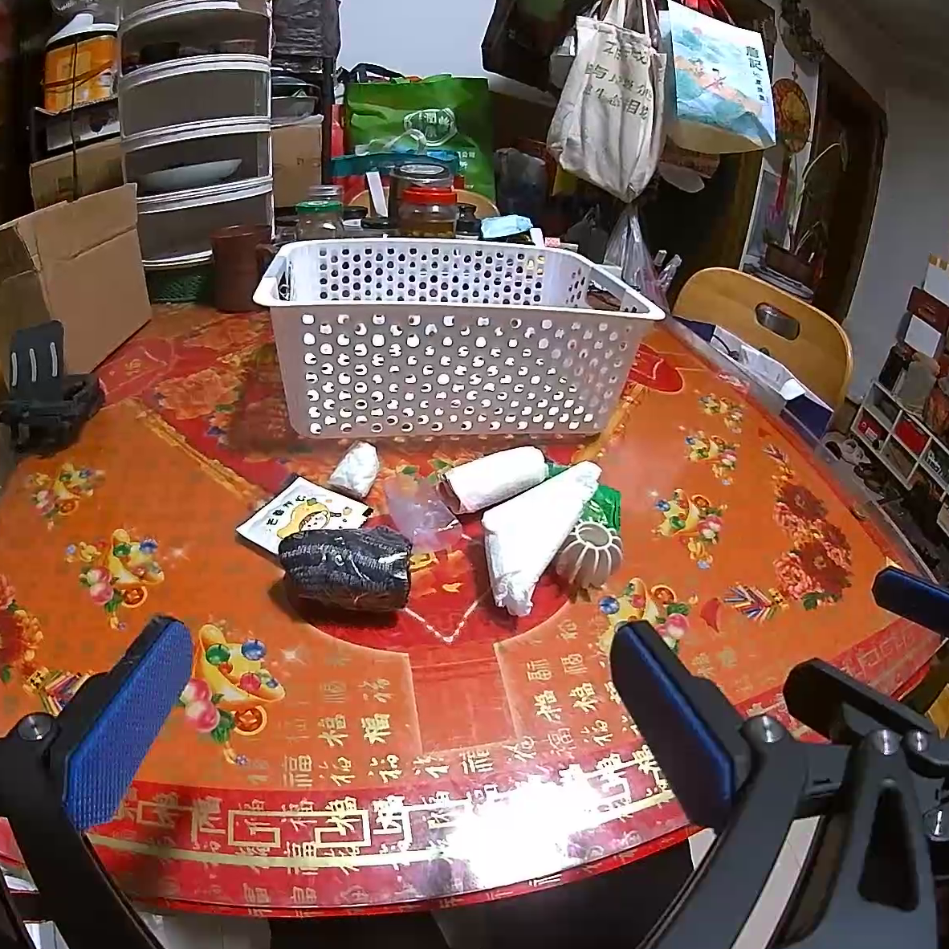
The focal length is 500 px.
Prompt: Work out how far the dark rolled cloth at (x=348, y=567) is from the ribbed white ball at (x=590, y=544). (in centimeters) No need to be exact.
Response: Approx. 15 cm.

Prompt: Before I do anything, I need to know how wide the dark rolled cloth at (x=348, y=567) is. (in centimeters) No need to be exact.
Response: Approx. 5 cm.

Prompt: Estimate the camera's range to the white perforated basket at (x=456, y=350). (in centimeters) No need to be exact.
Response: Approx. 37 cm.

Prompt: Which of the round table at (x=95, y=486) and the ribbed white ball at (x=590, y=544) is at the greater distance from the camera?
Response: The round table.

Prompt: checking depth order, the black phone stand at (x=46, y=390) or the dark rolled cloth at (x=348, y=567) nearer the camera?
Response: The dark rolled cloth.

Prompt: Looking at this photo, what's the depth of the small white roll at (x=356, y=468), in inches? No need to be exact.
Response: Approx. 15 in.

